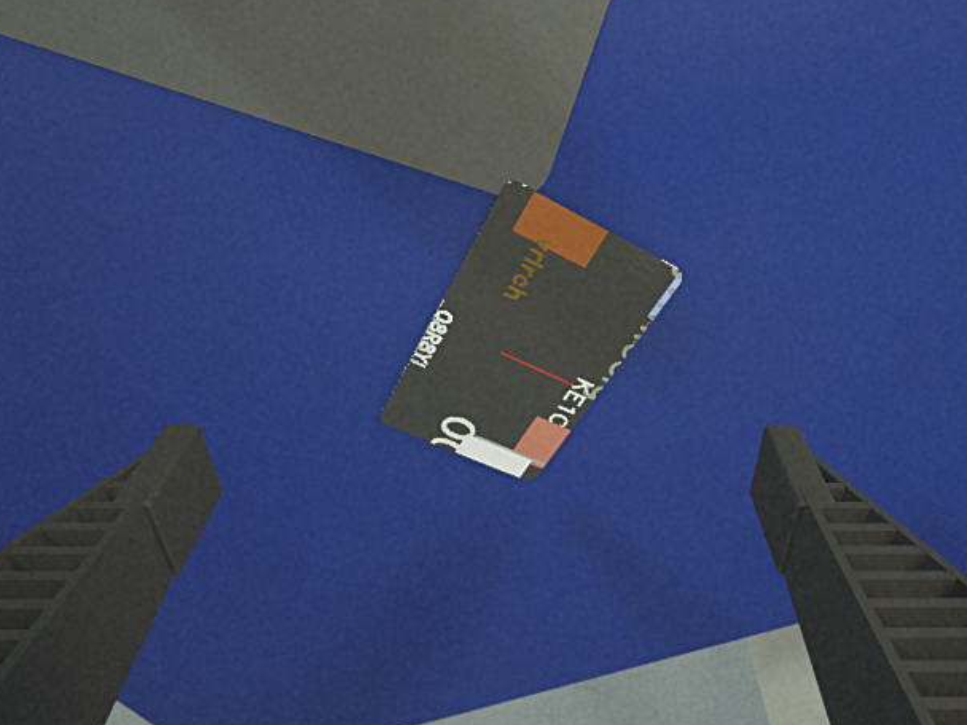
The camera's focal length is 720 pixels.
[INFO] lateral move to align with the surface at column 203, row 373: 9 cm to the left
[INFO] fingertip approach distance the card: 7 cm
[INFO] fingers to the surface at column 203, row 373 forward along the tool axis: 7 cm
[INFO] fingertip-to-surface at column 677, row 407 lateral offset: 5 cm to the right
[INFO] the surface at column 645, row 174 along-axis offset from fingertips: 7 cm
